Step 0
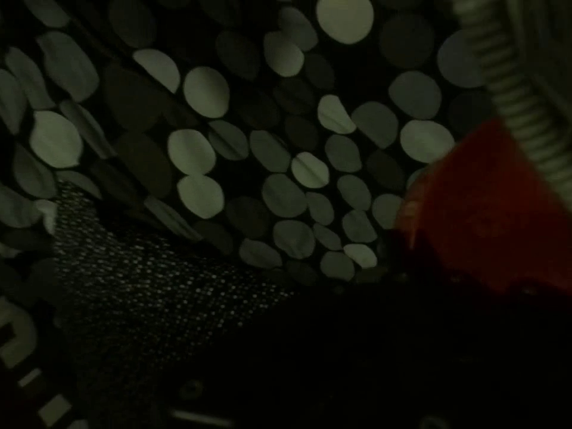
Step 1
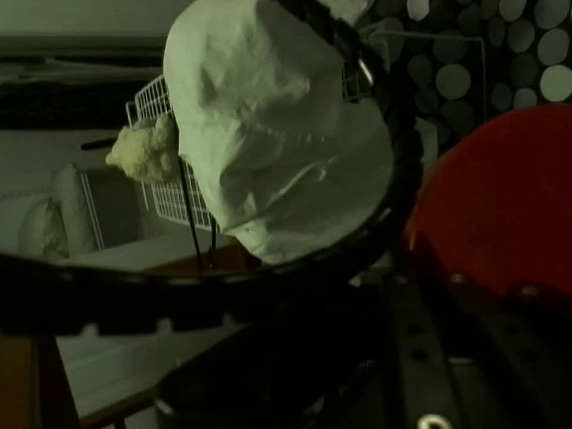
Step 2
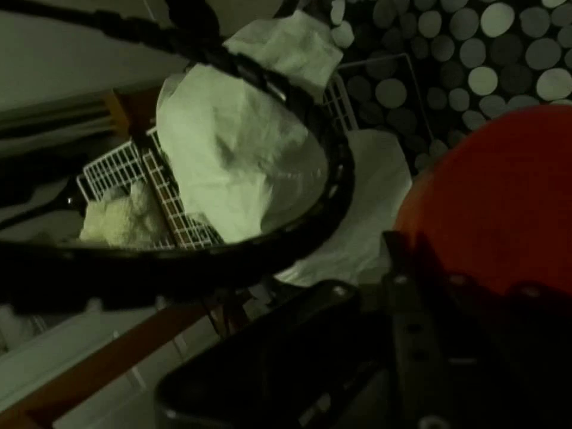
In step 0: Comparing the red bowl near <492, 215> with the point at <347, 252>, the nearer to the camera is the red bowl near <492, 215>.
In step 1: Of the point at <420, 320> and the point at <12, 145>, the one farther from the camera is the point at <12, 145>.
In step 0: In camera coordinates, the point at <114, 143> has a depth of 58 centimetres.
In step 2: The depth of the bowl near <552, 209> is 19 centimetres.
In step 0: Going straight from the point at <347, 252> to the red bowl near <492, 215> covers 29 centimetres.
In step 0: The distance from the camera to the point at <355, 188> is 44 centimetres.
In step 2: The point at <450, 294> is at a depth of 12 centimetres.
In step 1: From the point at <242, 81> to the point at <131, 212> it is 179 centimetres.
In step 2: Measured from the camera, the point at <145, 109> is 123 centimetres away.
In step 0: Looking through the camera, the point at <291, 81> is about 42 centimetres away.
